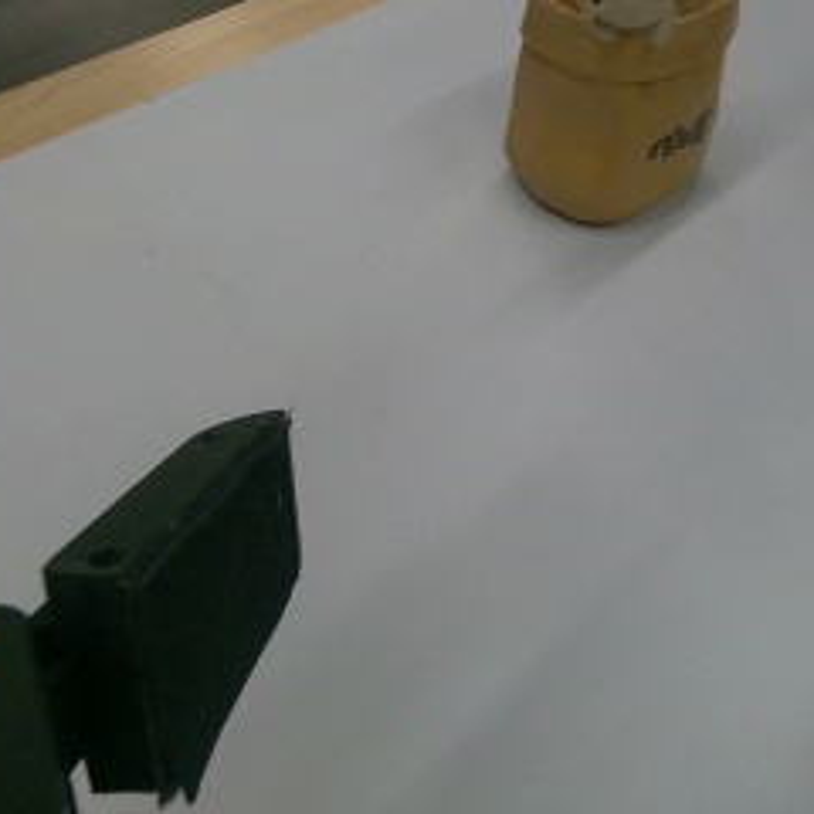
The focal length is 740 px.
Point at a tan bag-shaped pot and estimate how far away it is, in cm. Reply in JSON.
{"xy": [615, 96], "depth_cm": 24.9}
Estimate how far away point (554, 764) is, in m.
0.18
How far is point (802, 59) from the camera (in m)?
0.37
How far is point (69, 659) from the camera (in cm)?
6.5
